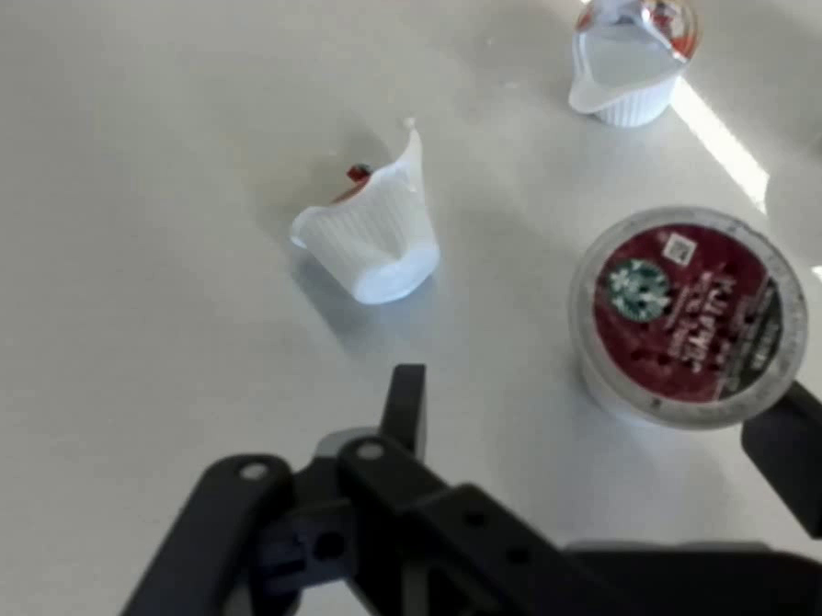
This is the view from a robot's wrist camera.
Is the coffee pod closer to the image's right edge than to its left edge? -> Yes.
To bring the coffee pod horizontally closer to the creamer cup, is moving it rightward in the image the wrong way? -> Yes.
